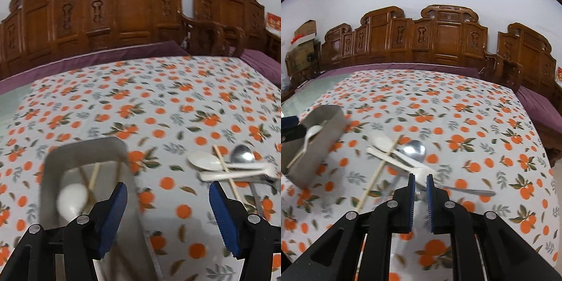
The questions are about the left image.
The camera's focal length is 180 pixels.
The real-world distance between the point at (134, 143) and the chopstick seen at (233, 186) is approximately 17.8 cm.
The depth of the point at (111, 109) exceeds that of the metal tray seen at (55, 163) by 13.8 cm.
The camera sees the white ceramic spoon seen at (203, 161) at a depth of 25.4 cm.
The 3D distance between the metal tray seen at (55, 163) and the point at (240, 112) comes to 38.7 cm.
